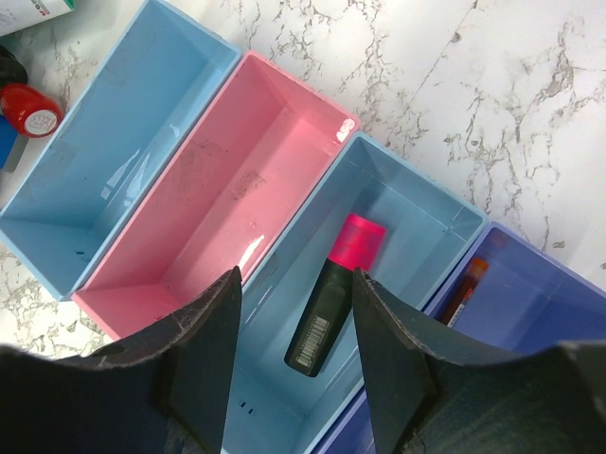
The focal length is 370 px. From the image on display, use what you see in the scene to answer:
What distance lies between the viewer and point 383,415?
9.5cm

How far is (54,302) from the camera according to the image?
29.1cm

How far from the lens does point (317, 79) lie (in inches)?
10.29

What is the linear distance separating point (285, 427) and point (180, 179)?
0.524ft

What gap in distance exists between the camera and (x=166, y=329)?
8.8 centimetres

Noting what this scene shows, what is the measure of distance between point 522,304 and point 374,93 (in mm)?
164

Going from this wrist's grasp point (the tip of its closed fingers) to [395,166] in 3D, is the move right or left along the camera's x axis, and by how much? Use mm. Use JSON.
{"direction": "right", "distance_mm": 49}

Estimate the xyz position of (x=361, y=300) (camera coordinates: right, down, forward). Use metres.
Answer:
(0.020, 0.025, 0.127)

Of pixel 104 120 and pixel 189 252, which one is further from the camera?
pixel 189 252

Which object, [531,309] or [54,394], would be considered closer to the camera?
[54,394]

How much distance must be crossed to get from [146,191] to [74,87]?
175 millimetres

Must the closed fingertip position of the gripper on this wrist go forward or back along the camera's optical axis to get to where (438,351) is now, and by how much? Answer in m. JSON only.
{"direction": "back", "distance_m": 0.079}

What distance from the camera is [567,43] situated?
231mm

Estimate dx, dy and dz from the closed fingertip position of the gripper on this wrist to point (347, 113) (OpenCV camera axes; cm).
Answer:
(2.5, -7.7, 3.2)

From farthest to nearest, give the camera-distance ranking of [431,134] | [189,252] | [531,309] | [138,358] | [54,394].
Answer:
[189,252]
[431,134]
[531,309]
[138,358]
[54,394]

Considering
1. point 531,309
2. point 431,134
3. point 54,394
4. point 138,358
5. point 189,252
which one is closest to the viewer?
point 54,394

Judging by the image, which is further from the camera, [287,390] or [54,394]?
[287,390]

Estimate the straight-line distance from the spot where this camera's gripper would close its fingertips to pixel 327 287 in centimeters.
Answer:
8.3

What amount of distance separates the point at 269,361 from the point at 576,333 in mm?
176

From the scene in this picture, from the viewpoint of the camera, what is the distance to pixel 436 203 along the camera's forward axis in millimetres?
199

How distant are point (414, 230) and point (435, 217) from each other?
1.5 cm

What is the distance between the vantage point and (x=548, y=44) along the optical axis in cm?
23.3

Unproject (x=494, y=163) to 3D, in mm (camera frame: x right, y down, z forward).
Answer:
(123, -41, 234)

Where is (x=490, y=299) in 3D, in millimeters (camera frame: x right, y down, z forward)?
(115, 44, 225)

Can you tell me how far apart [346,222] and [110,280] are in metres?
0.146

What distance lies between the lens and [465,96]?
24.1 cm

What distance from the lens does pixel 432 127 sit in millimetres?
243
